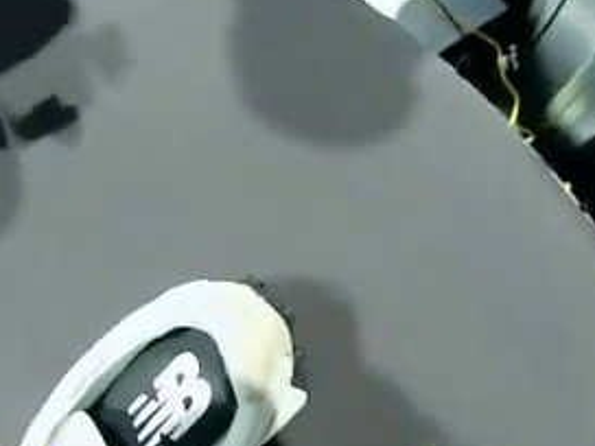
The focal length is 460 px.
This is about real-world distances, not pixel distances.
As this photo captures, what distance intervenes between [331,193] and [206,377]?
0.142 m

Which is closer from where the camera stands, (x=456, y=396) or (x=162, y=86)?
(x=456, y=396)

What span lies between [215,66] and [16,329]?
22.9 centimetres

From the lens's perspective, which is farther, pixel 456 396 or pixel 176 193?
pixel 176 193

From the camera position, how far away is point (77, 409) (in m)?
0.167

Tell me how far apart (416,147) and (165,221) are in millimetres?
177

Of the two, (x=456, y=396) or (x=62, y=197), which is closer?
(x=456, y=396)

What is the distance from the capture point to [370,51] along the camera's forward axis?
0.344 metres

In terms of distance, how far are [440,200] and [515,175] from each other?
6.9 cm

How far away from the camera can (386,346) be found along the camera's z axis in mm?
267

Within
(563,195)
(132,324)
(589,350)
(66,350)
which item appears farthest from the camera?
(563,195)

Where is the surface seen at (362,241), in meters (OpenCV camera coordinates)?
(0.040, 0.011, 0.289)

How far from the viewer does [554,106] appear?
22.98 inches

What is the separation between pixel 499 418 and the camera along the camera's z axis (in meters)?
0.256

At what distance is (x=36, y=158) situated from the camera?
0.293m

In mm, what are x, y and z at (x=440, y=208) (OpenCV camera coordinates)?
(96, -12, 301)

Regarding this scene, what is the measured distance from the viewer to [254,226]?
28.6 cm

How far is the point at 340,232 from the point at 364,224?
17 millimetres

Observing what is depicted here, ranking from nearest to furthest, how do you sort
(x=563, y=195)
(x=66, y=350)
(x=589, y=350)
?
(x=66, y=350) → (x=589, y=350) → (x=563, y=195)

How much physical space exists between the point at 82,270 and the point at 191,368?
0.107m

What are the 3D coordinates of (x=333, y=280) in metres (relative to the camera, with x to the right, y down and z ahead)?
(0.022, 0.035, 0.278)

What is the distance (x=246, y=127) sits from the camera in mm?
310

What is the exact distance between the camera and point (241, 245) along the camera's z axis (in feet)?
0.922
